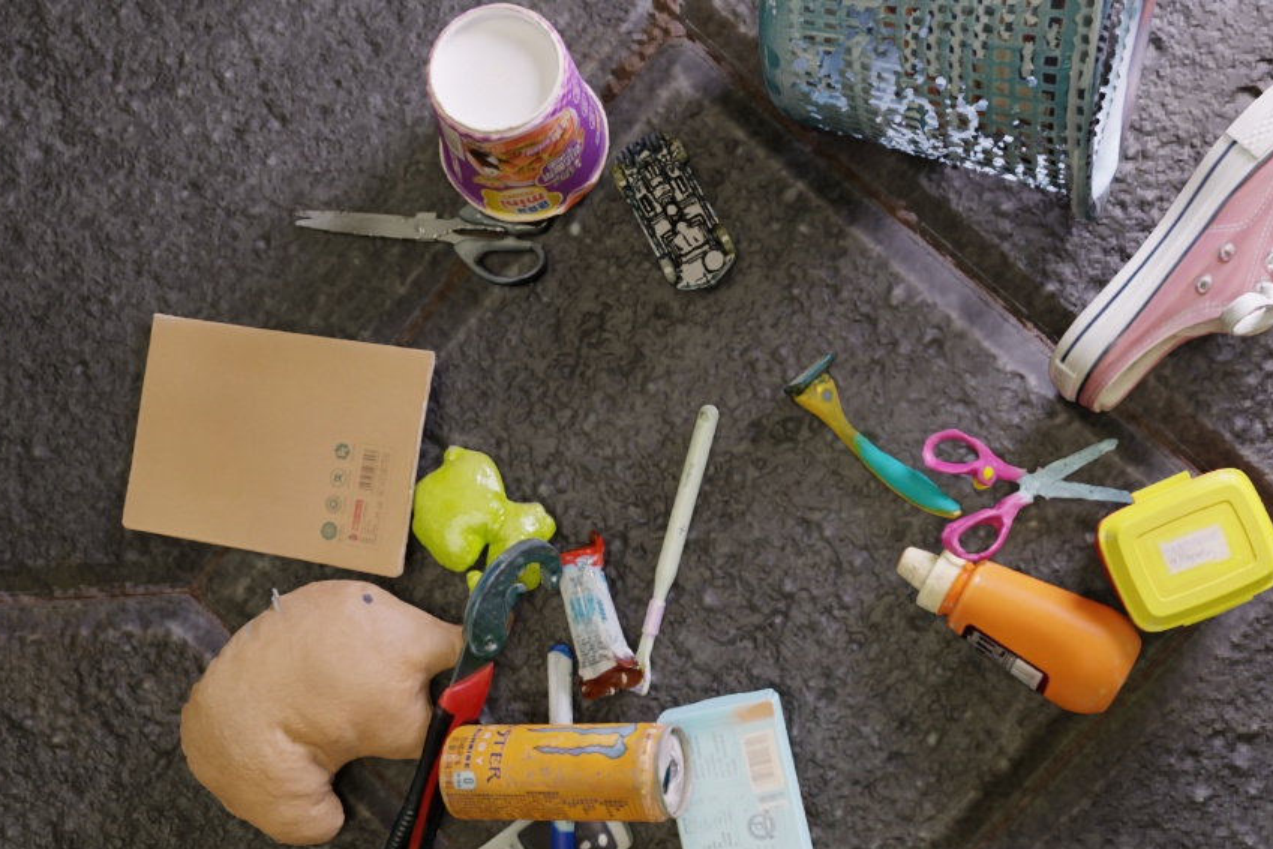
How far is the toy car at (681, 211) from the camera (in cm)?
87.0
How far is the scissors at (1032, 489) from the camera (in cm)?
83.5
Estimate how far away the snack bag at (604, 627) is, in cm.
87.2
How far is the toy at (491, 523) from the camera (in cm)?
88.4
